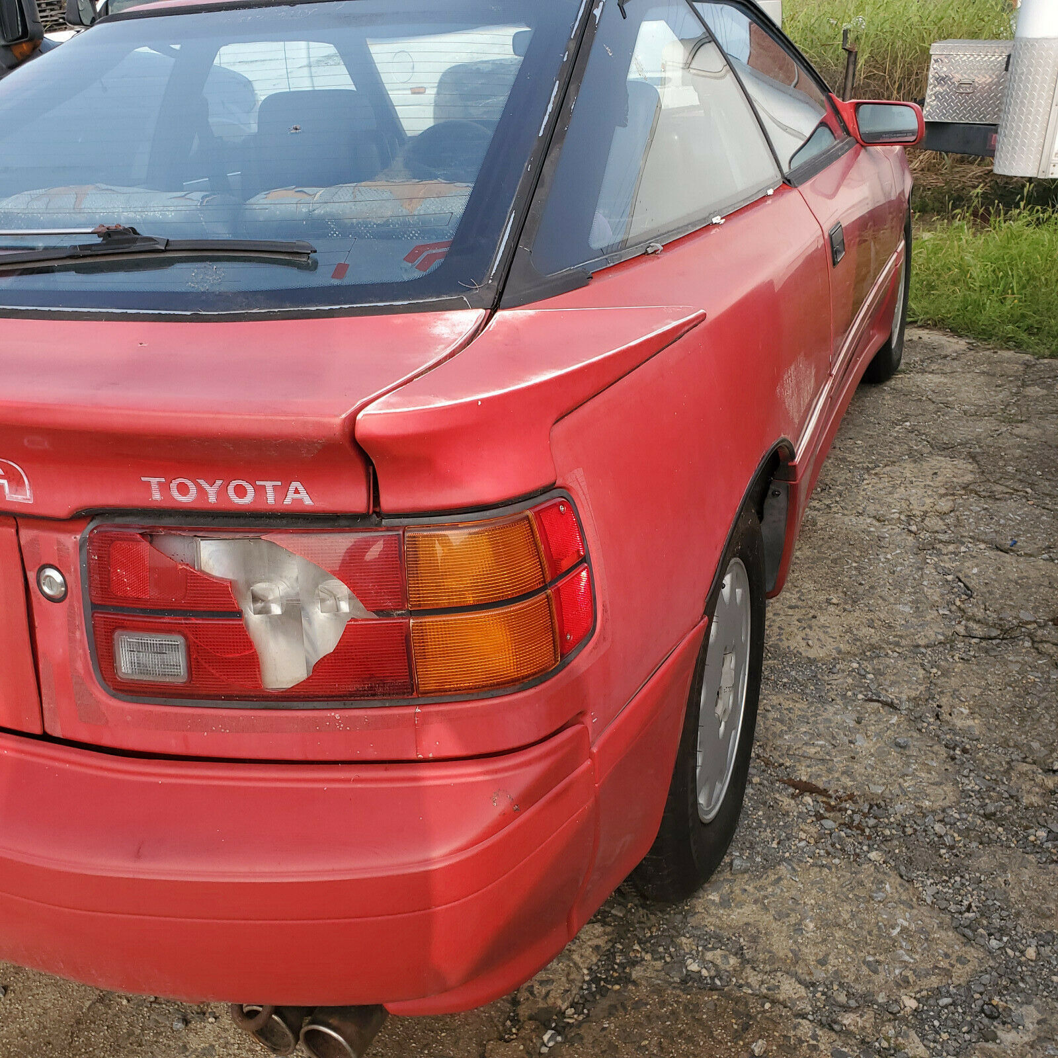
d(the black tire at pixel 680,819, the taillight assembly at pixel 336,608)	0.70 m
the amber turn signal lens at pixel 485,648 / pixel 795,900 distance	0.90 m
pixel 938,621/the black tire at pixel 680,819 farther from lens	pixel 938,621
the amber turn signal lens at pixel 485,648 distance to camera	1.71 m
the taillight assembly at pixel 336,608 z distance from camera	1.70 m
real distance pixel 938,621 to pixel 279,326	1.76 m
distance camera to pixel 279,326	1.81 m
